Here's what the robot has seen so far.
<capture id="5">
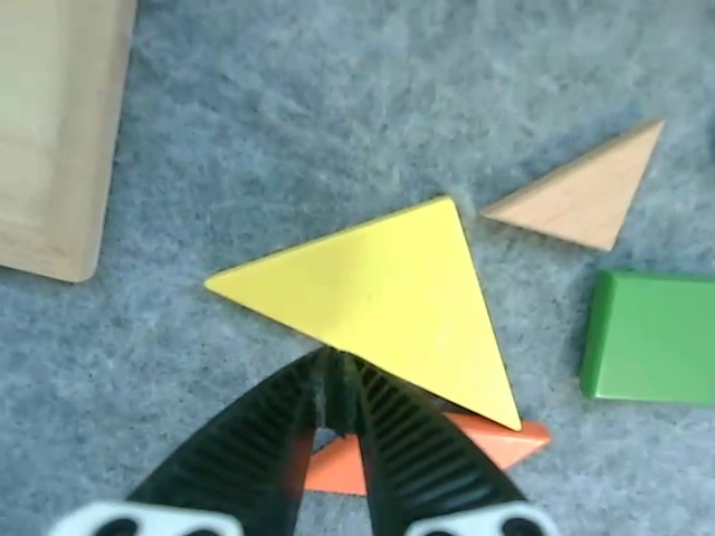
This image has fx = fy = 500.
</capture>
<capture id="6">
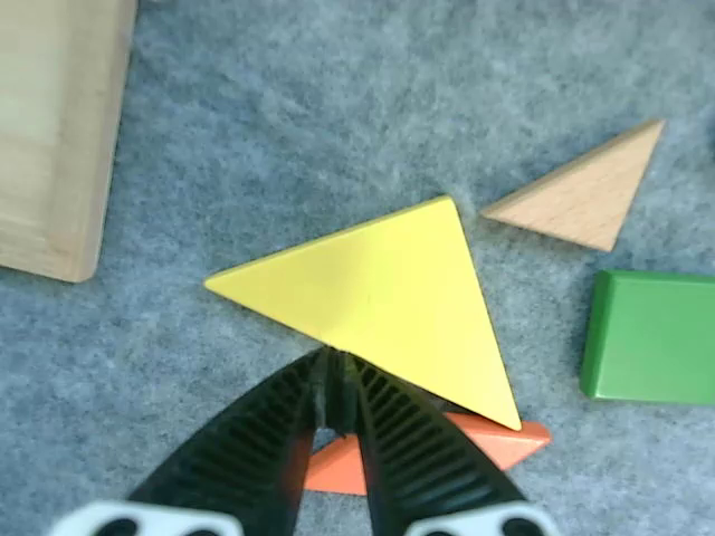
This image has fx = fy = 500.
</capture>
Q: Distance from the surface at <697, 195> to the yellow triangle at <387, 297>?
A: 8.7cm
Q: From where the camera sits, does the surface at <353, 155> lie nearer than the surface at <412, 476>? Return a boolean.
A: false
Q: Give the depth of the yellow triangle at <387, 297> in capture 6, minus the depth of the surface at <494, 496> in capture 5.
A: 5.1cm
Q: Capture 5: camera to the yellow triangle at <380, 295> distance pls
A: 13.1cm
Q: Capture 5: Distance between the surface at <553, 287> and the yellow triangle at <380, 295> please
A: 4.9cm
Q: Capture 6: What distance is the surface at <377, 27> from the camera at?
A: 12.5cm
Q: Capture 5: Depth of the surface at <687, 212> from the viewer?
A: 13.5cm
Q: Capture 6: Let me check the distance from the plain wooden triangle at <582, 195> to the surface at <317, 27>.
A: 7.7cm
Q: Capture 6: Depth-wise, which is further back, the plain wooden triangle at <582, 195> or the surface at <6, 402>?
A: the surface at <6, 402>
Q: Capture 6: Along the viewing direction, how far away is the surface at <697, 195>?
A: 13.4cm
